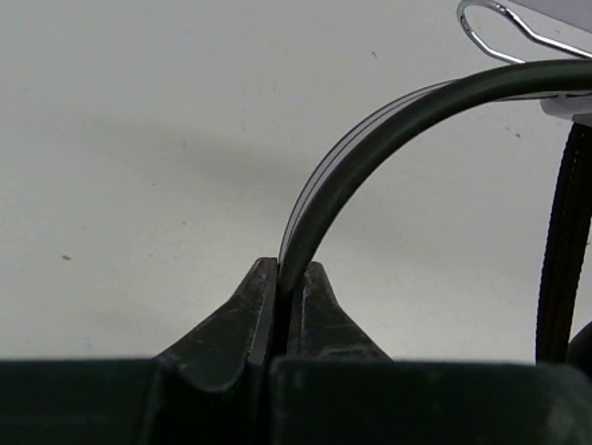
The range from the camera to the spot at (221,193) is 20.5 inches.
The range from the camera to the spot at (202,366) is 3.0 inches.
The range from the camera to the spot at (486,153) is 24.6 inches.
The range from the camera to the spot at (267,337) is 3.7 inches.
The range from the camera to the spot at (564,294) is 7.1 inches.
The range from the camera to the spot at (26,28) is 20.6 inches.
